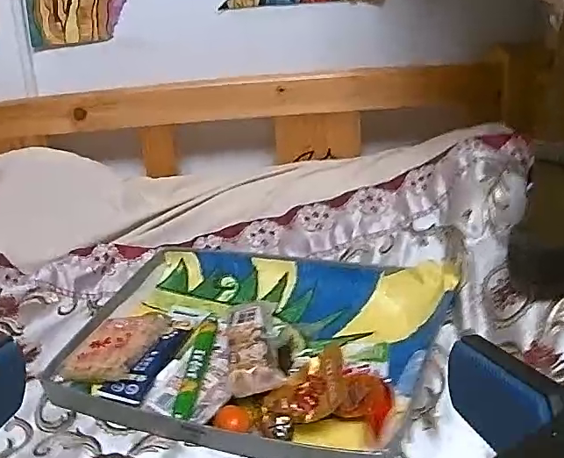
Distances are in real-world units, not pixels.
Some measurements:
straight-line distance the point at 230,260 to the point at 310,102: 0.257 m
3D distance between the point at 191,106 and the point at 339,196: 0.240 m
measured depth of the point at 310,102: 0.876 m
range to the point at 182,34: 0.897 m
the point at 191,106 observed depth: 0.878 m
